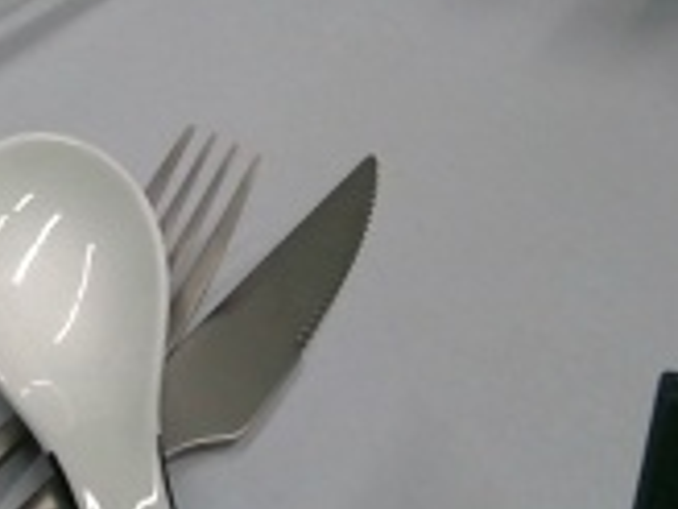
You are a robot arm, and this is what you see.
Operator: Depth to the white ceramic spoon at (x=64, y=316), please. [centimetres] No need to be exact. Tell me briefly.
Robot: About 15 centimetres.
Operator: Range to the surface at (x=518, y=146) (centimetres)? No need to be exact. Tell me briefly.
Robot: It's about 25 centimetres away.
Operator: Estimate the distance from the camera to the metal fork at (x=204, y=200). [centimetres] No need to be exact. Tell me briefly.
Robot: 21 centimetres or so.
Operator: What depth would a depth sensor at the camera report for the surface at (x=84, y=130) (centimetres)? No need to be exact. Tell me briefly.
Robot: Around 22 centimetres.
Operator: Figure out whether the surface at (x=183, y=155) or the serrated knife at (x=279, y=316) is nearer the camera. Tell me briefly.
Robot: That's the serrated knife at (x=279, y=316).
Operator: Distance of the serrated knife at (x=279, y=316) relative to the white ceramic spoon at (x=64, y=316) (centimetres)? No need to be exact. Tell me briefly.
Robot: I'd say 5 centimetres.
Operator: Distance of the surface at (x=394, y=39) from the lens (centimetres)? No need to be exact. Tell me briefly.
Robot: 28 centimetres from the camera.
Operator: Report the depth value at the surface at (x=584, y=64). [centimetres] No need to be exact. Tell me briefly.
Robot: Depth: 29 centimetres.
